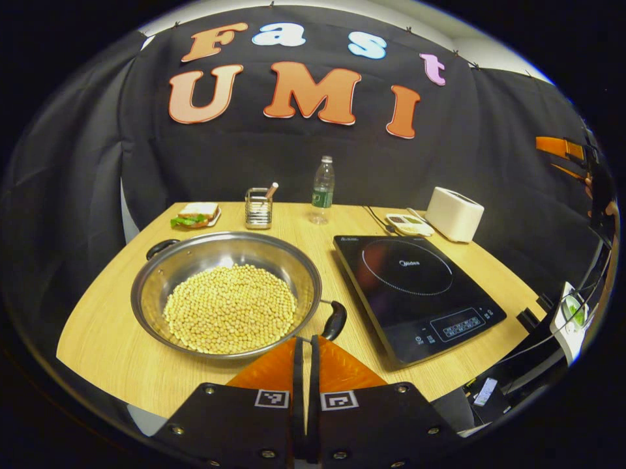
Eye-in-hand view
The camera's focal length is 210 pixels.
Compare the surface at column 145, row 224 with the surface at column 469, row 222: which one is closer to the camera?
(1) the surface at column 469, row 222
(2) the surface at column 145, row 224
(1)
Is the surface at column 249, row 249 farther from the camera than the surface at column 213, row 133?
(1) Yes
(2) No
(2)
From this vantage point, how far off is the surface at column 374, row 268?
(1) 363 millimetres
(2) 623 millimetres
(1)
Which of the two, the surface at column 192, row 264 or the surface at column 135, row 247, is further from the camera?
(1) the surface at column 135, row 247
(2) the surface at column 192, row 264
(1)
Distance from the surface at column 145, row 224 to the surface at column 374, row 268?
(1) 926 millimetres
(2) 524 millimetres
(1)
